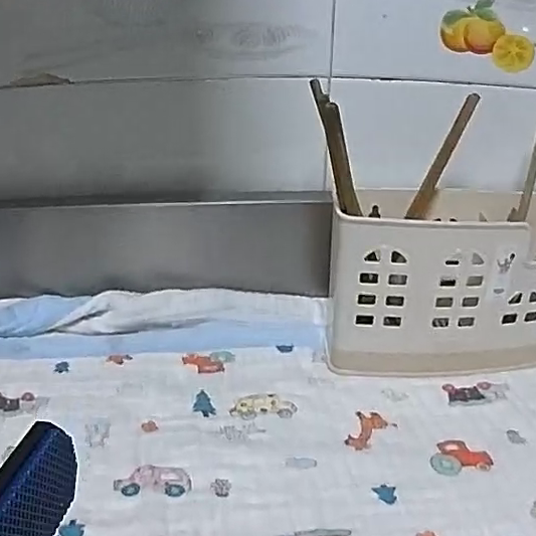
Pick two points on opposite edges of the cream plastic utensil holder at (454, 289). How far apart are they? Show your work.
Physical size: about 15.6 cm
Edges: (446, 190), (446, 374)
Apparent size = 374 - 190 = 184 px
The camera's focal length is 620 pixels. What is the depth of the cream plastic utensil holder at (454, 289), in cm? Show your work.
Depth = focal length * physical size / apparent size = 620 * 15.6 / 184 = 52.6 cm
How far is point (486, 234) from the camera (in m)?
0.46
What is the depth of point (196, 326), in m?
0.55
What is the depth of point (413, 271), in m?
0.47
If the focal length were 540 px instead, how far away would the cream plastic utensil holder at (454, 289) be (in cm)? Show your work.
Depth = focal length * physical size / apparent size = 540 * 15.6 / 184 = 45.8 cm
